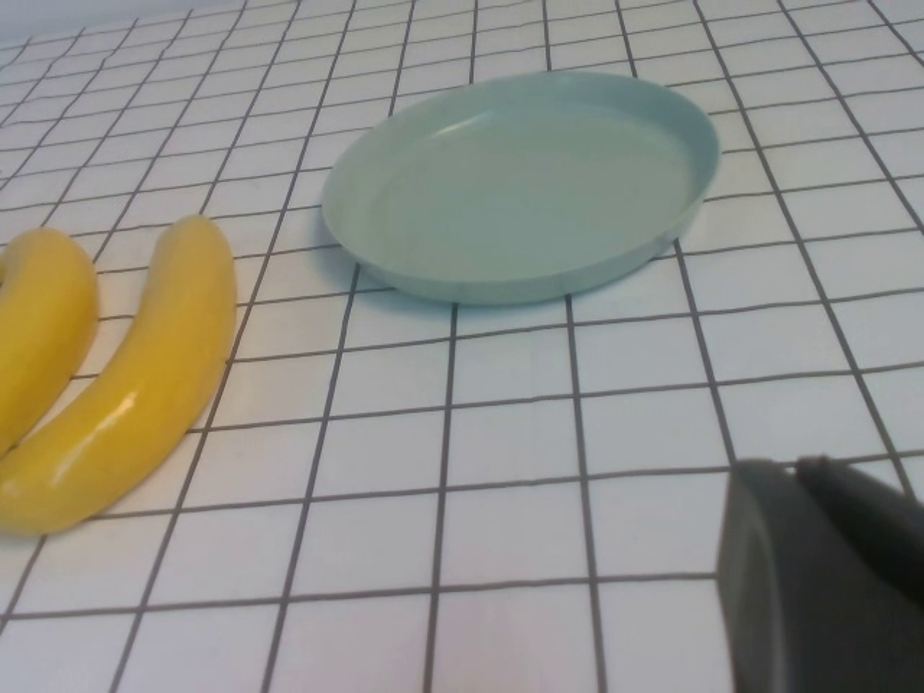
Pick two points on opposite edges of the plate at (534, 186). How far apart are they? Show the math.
Actual span ≈ 20.6 cm
Edge pixels: (329, 227), (719, 150)
Span in the image = √((719 − 329)² + (227 − 150)²) = 398 px
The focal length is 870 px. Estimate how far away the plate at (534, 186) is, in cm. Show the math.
Depth = focal length × actual span / span in the image = 870 × 20.6 / 398 = 45.0 cm
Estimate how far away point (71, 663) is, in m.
0.30
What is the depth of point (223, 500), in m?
0.35
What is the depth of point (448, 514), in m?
0.32
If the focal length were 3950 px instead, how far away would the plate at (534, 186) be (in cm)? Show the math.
Depth = focal length × actual span / span in the image = 3950 × 20.6 / 398 = 204.4 cm
